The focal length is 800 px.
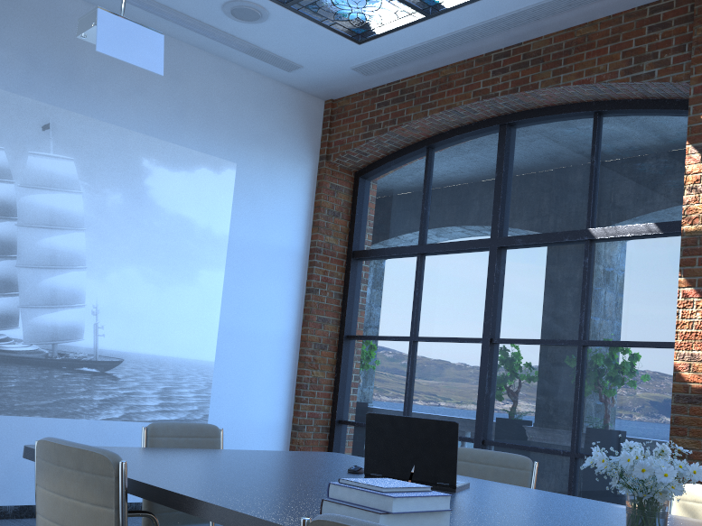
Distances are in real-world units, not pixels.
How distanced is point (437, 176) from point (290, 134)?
4.85ft

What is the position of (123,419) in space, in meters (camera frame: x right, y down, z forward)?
(-1.84, 1.26, 6.40)

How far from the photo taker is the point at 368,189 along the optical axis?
809 centimetres

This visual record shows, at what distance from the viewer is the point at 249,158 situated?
24.3ft

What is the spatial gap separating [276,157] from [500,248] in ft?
7.60

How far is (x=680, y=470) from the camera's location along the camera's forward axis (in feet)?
7.23

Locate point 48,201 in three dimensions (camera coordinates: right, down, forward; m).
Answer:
(-2.30, -0.46, 6.11)

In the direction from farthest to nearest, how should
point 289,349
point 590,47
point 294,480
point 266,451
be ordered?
point 289,349 > point 590,47 > point 266,451 > point 294,480

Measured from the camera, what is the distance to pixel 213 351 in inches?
276

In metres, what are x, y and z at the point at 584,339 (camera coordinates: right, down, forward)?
(1.74, 0.58, 5.97)

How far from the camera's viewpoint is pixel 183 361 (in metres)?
6.81

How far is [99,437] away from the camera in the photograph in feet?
20.5

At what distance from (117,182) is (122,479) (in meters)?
4.50

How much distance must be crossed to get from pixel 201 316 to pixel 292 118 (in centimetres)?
215

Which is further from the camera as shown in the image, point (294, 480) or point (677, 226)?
point (677, 226)

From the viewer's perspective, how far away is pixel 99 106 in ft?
21.1

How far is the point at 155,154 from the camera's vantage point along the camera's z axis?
6756 millimetres

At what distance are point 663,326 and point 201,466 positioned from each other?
3.68m

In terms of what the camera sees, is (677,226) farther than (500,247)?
No

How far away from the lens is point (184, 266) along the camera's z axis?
688 cm

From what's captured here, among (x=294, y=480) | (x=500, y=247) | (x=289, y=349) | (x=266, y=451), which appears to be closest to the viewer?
(x=294, y=480)

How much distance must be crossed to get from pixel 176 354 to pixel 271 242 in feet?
4.69

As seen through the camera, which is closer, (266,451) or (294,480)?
(294,480)
